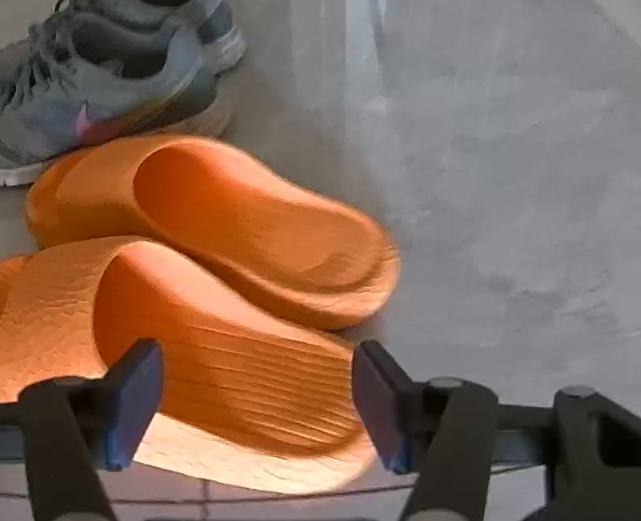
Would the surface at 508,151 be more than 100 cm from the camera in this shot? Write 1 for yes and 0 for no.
0
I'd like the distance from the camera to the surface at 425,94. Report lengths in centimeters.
Around 49.3 cm.
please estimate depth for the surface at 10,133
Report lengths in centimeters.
Around 41.0 cm.
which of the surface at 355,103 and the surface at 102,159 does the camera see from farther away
The surface at 355,103.
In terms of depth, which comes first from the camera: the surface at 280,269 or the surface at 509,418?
The surface at 509,418.
